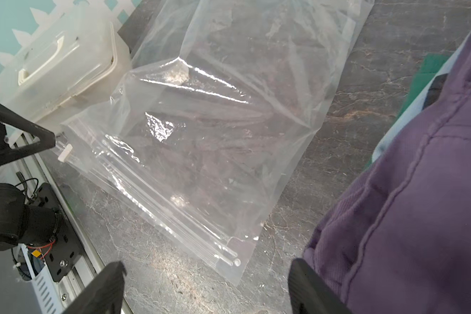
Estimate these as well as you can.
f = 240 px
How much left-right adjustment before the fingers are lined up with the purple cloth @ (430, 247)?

0.124 m to the right

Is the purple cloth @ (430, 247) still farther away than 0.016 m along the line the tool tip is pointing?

yes

